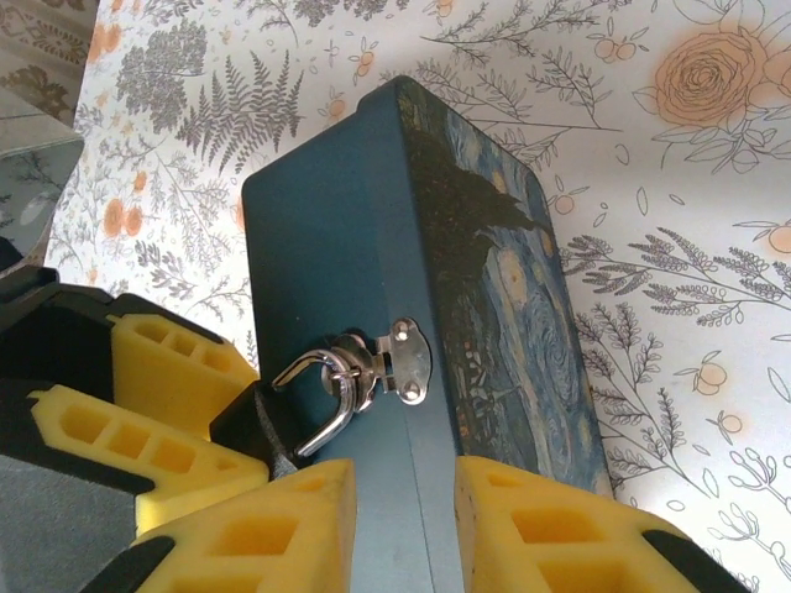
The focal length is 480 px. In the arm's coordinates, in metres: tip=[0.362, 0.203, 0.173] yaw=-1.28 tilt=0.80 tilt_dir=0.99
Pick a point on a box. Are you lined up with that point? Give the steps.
Box: pixel (399, 215)
Going straight down, the gripper lands at: (493, 447)
Offset right in the image ≈ -0.017 m
Offset up in the image ≈ 0.062 m
Image right, in the arm's axes = (cos(yaw), sin(yaw)) = (cos(-1.28), sin(-1.28)) = (0.287, -0.958)
Image up, in the arm's axes = (-sin(yaw), cos(yaw)) = (0.958, 0.287)
Move = offset right × image right + offset up × image up = -0.017 × (0.287, -0.958) + 0.062 × (0.958, 0.287) = (0.055, 0.034) m
Target = tip + move = (0.362, 0.203) + (0.055, 0.034) = (0.417, 0.237) m
Length of the move = √(0.055² + 0.034²) = 0.065 m
Lined up (within 0.02 m)? 0.065 ≥ 0.02, so no
